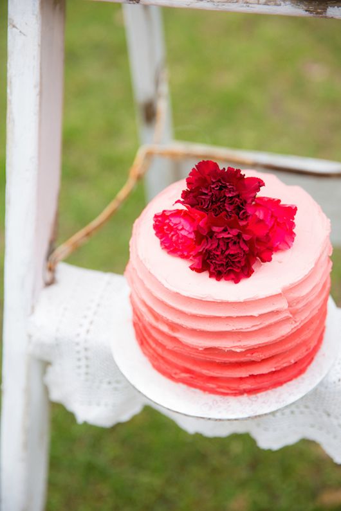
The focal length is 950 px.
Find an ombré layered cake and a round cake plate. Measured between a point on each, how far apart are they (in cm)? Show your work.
Ombré layered cake: at (230, 279), depth: about 72.6 cm
Round cake plate: at (213, 402), depth: about 77.7 cm
Offset across the image: about 10.1 cm
Depth offset = 77.7 - 72.6 = 5.1 cm
Straight-line distance = sqrt(offset across the image^2 + depth offset^2) = sqrt(10.1^2 + 5.1^2) = 11.3 cm
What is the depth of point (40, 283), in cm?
91.6
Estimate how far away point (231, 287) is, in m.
0.722
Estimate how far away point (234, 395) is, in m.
0.778
